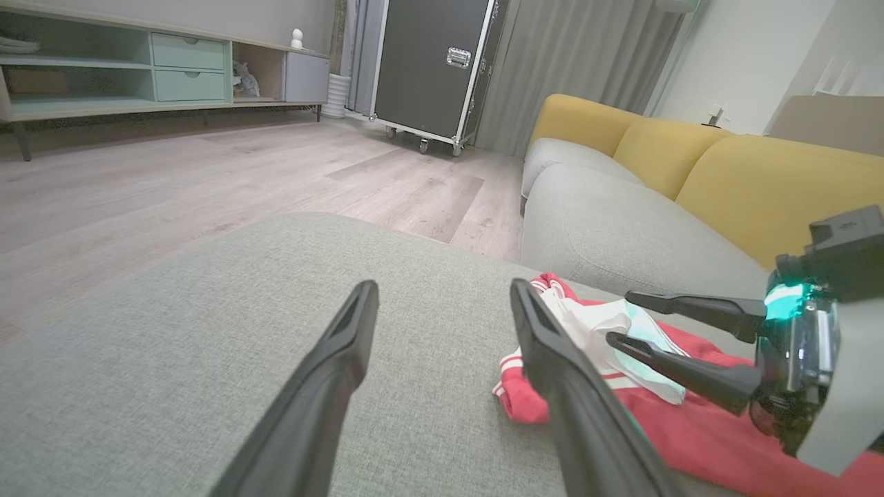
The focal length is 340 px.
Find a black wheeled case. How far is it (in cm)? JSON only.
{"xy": [427, 63], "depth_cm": 231.2}
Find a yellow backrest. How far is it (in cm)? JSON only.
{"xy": [760, 179], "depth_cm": 100.5}
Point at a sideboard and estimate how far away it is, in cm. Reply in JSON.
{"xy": [138, 68], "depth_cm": 139.7}
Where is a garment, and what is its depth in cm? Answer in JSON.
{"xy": [663, 428], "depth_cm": 22.0}
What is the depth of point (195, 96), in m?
1.631
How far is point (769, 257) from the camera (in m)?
0.875
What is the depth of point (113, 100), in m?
1.358
